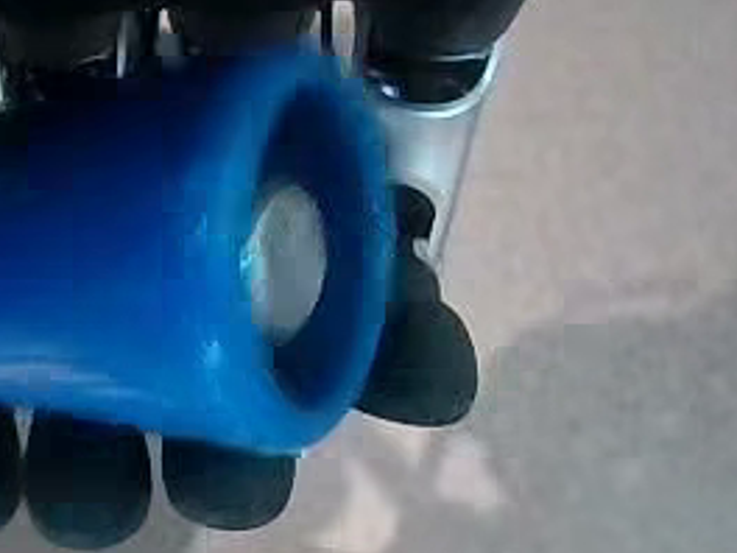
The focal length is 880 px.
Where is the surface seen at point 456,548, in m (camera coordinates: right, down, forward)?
(0.037, 0.111, 0.370)

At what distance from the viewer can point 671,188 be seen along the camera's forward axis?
434mm

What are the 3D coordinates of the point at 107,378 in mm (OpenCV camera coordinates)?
(-23, 9, 77)

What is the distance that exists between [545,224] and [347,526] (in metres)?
0.154

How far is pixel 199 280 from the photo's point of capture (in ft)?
0.240

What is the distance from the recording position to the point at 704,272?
1.393 feet

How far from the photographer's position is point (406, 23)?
0.105 m

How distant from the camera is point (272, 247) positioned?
0.093m

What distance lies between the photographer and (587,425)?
15.49 inches

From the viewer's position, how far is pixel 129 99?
0.269 feet

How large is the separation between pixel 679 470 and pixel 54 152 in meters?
0.361

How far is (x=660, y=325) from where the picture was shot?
0.413 meters

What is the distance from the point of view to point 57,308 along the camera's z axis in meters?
0.075

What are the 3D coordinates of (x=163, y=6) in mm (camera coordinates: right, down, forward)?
(-20, -26, 89)
